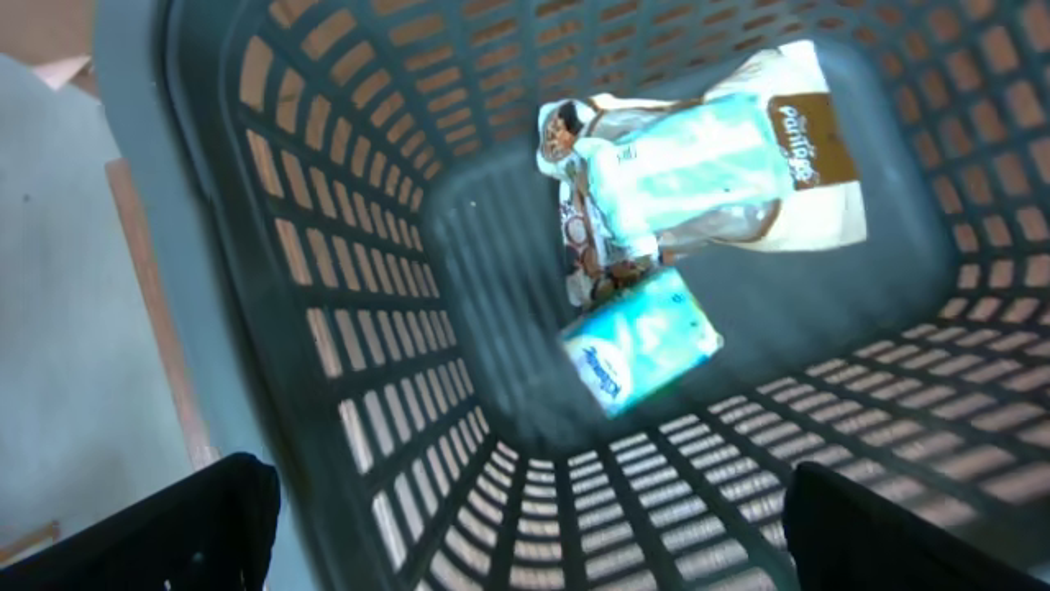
<question>Set the gripper width for the smaller blue packet located at (645, 342): how wide is it (inches)?</question>
<answer>2.1</answer>
<question>What's your best estimate of how long the smaller blue packet located at (645, 342) is (inches)?</question>
<answer>2.9</answer>
<question>Which is the more distant of the brown label located at (803, 148) and the smaller blue packet located at (645, 342)?</question>
<answer>brown label</answer>
<question>Depth to the pale teal packet located at (681, 164), please. Answer in inches.</question>
<answer>13.5</answer>
